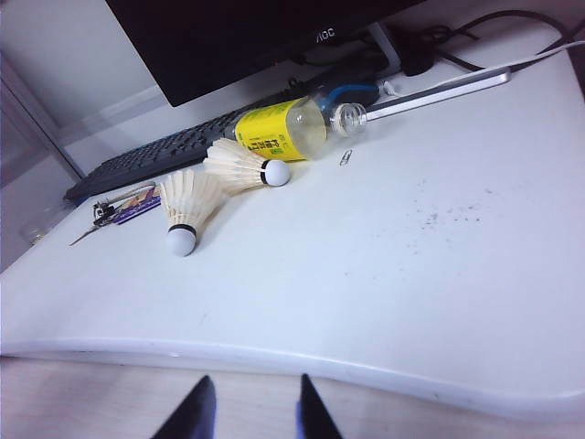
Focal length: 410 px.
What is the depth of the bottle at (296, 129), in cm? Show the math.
Real span ≈ 6.0 cm
Endpoints: (289, 101), (303, 158)
Span in pixels = √((303 − 289)² + (158 − 101)²) = 59 px
Distance from the camera = focal length × real span ÷ span in pixels = 410 × 6.0 ÷ 59 = 41.7 cm
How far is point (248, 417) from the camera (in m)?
0.288
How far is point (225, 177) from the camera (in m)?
0.431
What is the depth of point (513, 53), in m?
0.425
